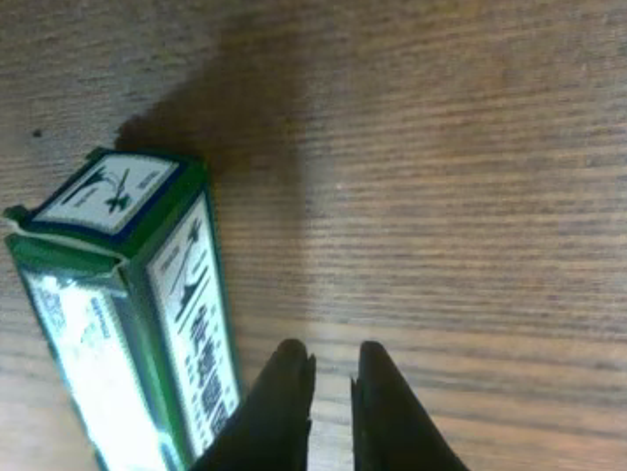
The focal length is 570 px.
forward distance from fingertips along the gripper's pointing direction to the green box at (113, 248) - 0.5 centimeters
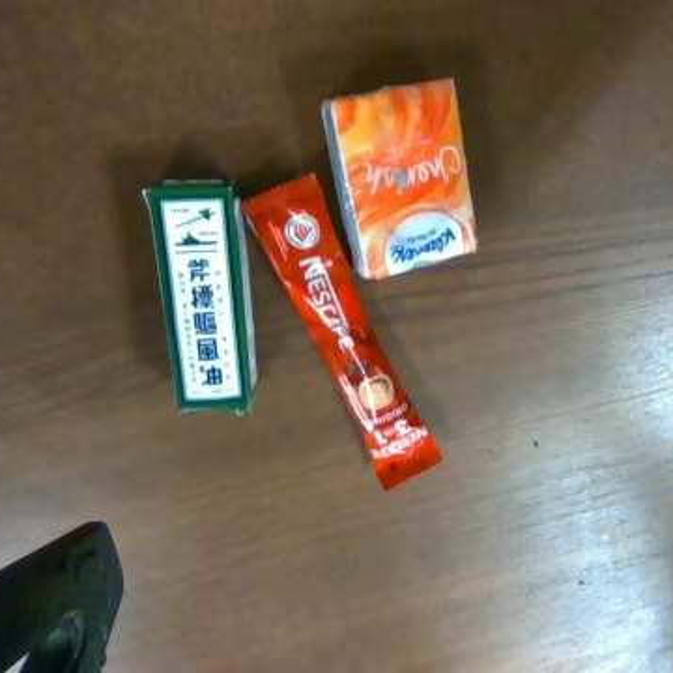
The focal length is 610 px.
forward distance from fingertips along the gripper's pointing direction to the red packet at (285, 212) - 18.5 centimeters
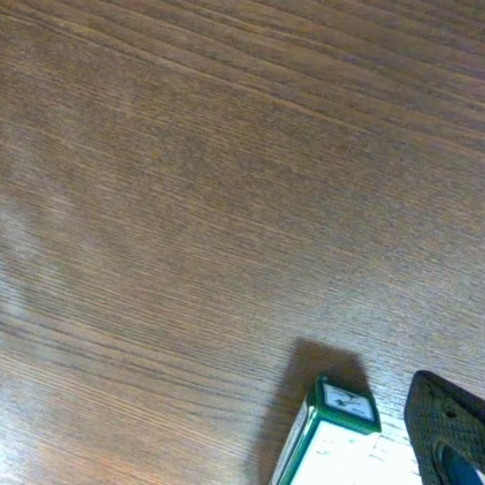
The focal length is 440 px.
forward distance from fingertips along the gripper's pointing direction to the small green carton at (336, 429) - 7.2 centimeters
